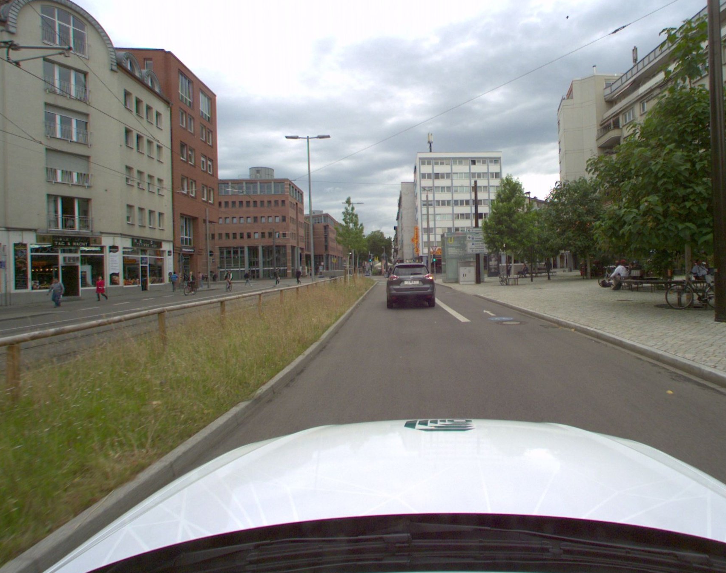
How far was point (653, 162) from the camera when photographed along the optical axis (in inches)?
399

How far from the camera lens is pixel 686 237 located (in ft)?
30.7

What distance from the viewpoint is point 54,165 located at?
30.9 metres

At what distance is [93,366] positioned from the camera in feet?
21.6

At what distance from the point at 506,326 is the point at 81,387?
316 inches

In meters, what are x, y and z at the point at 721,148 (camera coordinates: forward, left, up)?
(9.13, -9.35, 3.53)

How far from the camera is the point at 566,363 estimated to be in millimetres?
6011

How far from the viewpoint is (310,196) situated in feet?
75.5

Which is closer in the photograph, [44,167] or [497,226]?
[497,226]

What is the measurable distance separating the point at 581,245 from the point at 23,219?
36406 millimetres

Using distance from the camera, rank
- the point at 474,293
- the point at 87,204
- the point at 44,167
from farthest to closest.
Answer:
the point at 87,204
the point at 44,167
the point at 474,293

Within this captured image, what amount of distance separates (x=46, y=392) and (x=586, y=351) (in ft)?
23.2

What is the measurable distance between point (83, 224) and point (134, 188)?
4.37 m

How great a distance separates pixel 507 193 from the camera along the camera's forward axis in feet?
91.0

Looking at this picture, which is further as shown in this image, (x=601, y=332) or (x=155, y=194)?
(x=155, y=194)

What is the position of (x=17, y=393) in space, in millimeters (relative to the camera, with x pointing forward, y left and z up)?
(4525, 3115, -965)

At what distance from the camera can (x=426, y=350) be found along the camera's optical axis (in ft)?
24.9

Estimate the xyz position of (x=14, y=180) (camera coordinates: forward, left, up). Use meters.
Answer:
(29.09, 20.73, 6.53)

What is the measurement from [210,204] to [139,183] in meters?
12.5

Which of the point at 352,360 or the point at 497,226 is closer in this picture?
the point at 352,360

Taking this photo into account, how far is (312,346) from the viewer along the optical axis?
26.2ft

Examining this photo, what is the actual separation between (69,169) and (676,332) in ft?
119

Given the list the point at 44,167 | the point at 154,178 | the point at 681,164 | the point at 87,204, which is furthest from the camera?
the point at 154,178
